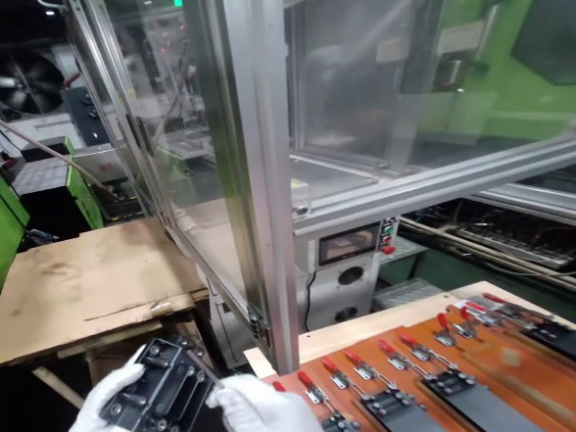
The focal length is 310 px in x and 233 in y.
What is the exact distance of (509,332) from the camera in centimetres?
94.8

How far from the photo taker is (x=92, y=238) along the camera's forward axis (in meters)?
0.870

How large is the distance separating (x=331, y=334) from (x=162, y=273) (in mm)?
530

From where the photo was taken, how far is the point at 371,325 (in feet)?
3.113

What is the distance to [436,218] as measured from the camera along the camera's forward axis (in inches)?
88.86

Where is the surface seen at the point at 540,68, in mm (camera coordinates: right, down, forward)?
(798, -647, 1420)

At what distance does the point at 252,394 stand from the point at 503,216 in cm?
210.8

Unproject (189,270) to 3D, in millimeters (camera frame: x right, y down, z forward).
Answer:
(-240, 176, 716)

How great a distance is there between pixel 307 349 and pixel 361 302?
0.654 meters

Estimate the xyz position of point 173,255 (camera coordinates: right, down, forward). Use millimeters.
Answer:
(-303, 140, 776)

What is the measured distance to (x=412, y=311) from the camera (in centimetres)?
101.8

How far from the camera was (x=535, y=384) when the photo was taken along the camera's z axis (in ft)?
2.629

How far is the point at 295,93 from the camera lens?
1215 mm

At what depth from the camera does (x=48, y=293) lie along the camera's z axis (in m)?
0.619

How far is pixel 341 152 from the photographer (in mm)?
1277
